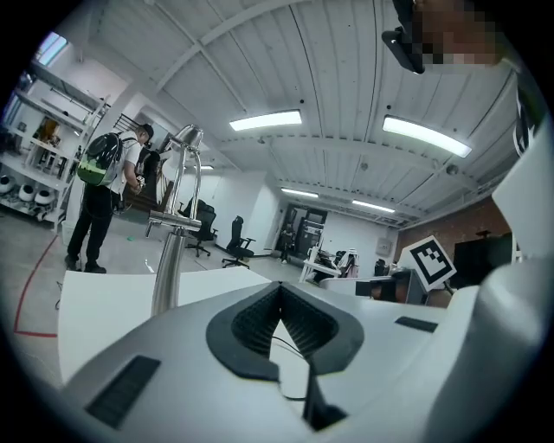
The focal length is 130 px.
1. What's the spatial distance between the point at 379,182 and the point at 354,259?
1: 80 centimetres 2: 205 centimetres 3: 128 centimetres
2: 205 centimetres
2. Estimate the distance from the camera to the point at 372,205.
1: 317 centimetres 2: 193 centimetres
1: 317 centimetres
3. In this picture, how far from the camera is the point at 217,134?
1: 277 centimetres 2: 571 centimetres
1: 277 centimetres
